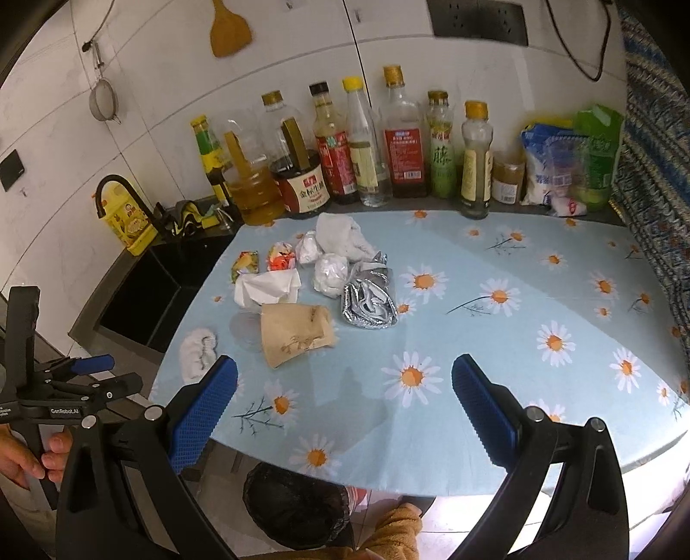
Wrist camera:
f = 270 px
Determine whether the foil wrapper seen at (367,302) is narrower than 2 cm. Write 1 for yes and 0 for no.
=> 0
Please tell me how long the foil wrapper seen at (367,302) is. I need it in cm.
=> Best guess, 8.2 cm.
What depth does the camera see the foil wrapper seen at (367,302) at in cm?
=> Approximately 29.1 cm.
